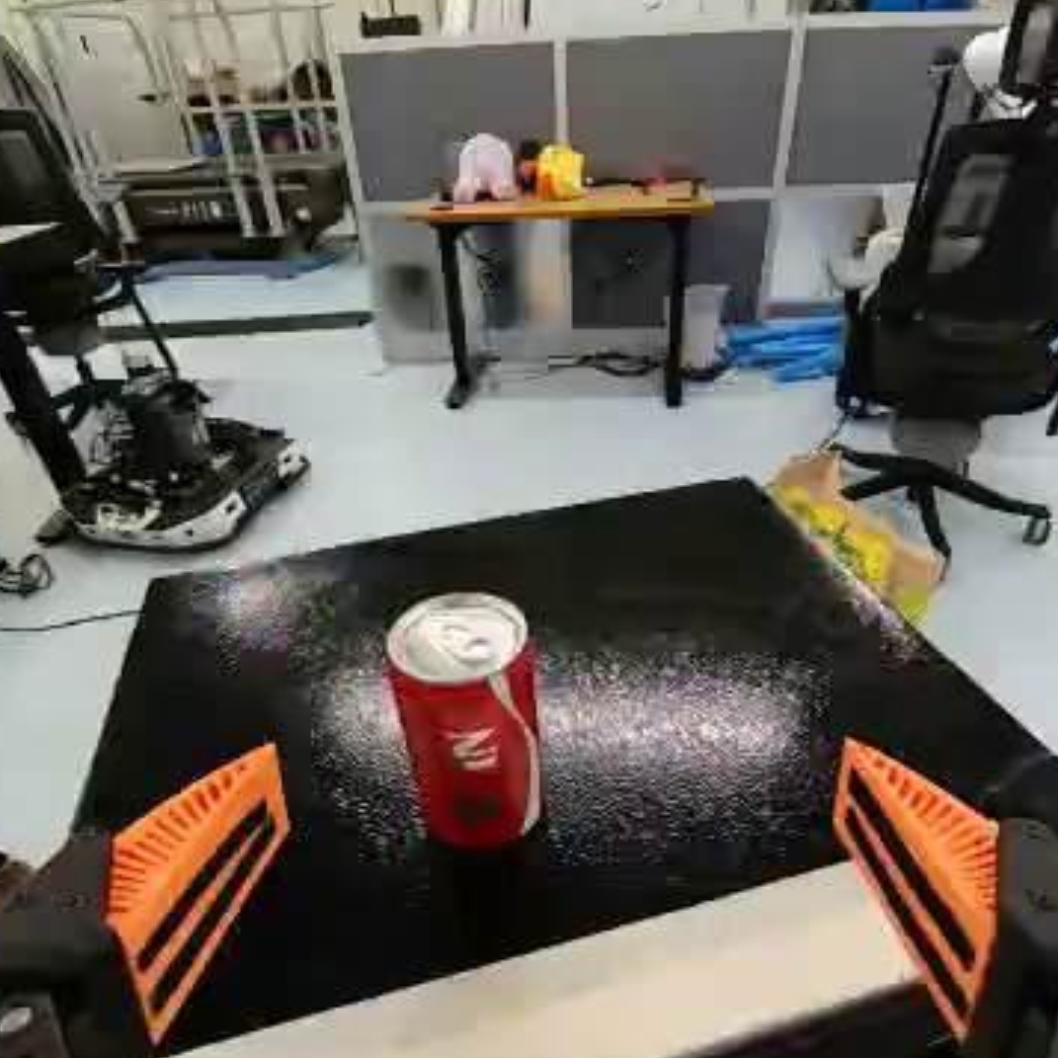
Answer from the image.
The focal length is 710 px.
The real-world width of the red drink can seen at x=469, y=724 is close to 52 millimetres.
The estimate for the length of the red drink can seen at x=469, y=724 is 110 millimetres.
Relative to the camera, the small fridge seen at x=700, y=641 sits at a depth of 419 millimetres.
